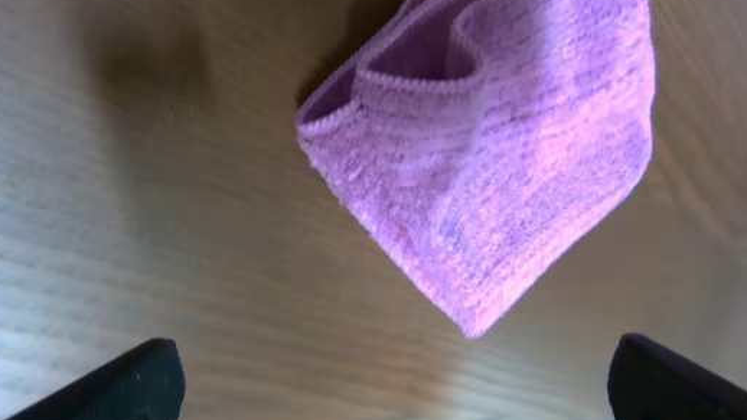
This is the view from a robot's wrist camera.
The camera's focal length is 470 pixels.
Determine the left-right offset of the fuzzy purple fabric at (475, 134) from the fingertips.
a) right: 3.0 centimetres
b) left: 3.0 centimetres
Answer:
a
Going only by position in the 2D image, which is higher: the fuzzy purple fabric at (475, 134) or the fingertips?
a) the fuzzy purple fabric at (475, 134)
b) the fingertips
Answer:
a
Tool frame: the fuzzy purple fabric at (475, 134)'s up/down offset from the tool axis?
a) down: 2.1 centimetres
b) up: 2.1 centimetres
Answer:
b
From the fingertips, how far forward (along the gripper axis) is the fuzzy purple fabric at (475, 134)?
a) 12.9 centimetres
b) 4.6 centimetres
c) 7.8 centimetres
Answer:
c
